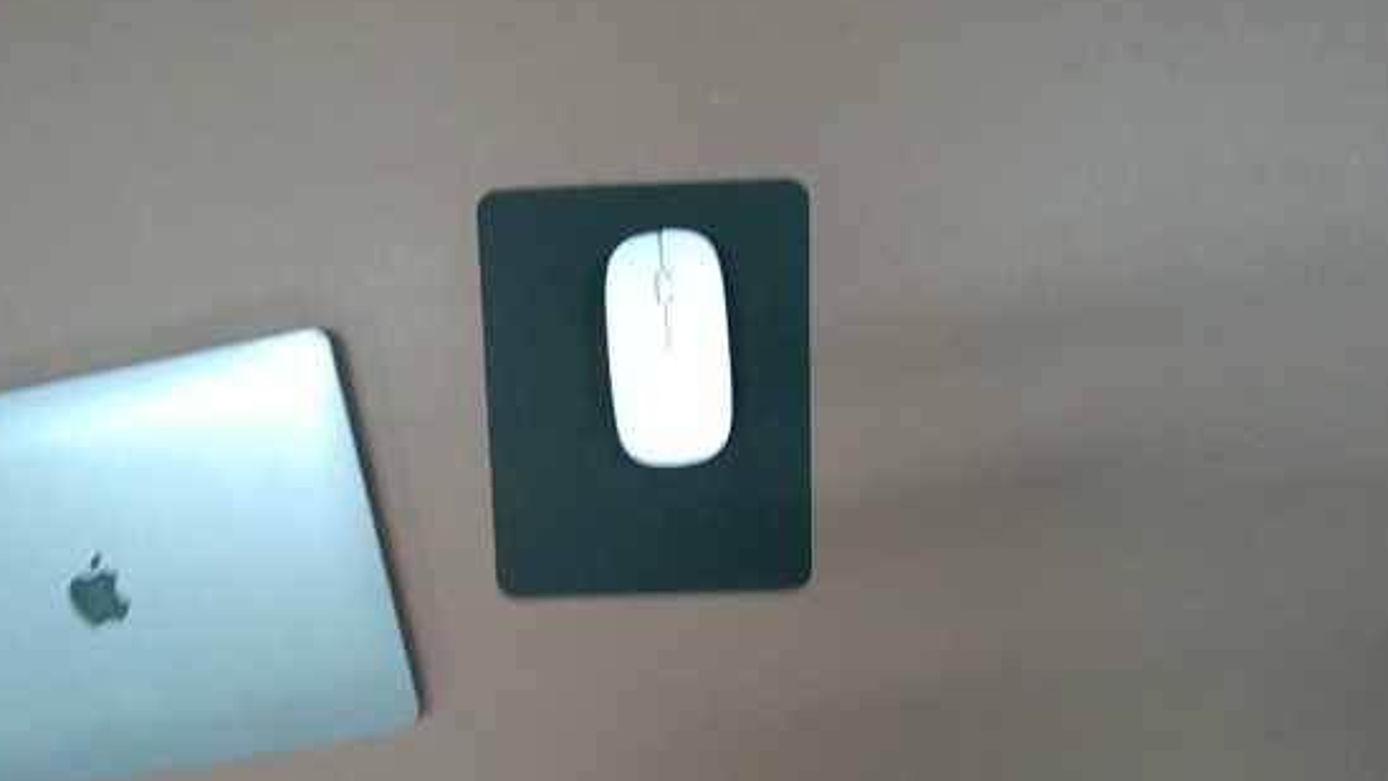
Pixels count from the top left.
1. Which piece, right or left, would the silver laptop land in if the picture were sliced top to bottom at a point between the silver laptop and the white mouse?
left
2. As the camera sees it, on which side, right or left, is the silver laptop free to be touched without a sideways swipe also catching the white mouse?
left
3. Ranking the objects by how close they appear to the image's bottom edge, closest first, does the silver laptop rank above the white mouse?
yes
